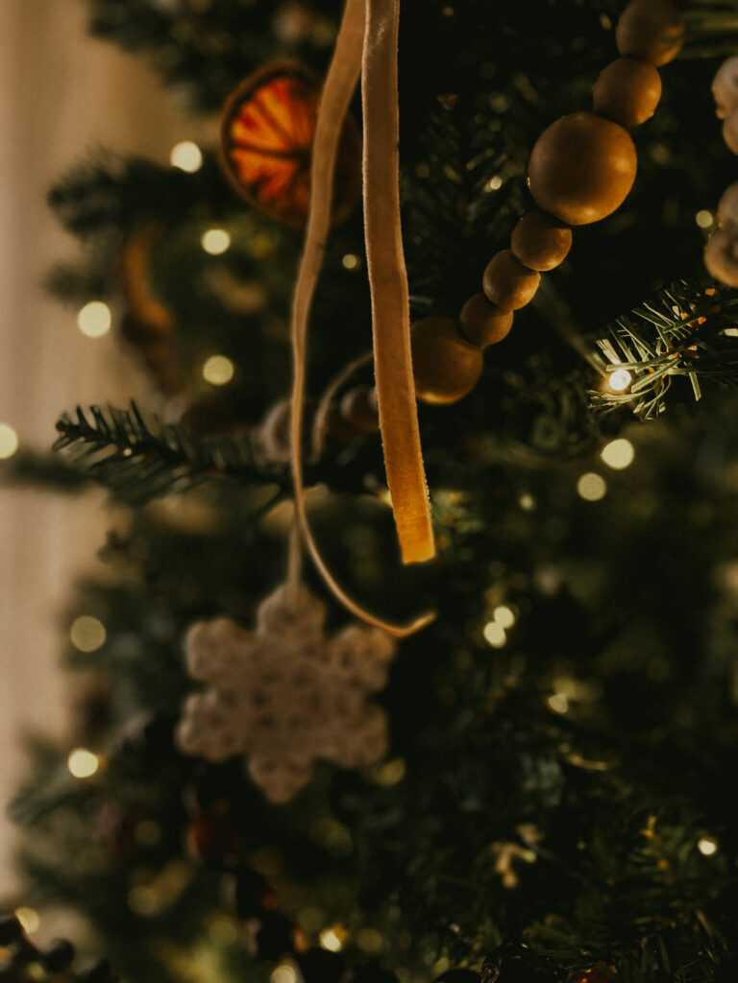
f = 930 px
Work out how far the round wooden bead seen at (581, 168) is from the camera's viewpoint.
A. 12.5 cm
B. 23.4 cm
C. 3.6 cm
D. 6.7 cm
B

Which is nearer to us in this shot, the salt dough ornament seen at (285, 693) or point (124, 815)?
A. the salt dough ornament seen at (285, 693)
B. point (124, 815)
A

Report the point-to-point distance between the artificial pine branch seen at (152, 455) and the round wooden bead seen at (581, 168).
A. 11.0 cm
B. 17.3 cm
B

